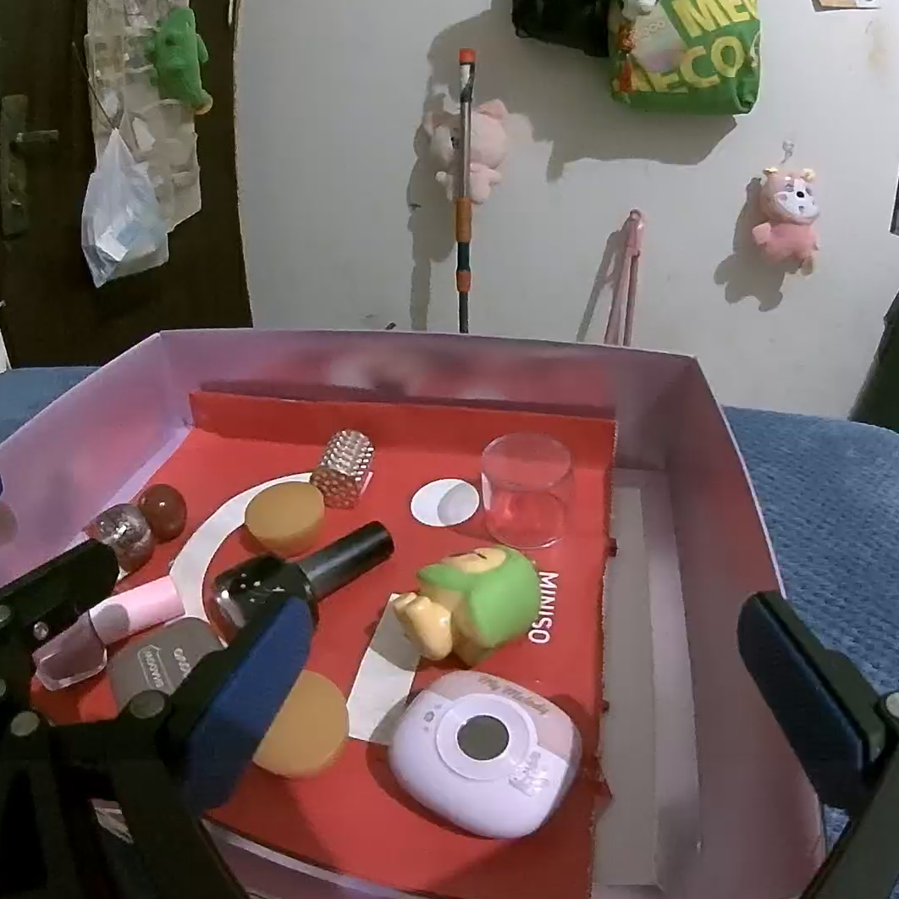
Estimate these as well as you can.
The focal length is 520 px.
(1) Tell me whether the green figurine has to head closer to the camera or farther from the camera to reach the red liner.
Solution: farther
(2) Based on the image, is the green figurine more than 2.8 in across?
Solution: no
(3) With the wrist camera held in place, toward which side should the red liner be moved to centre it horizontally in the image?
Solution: left
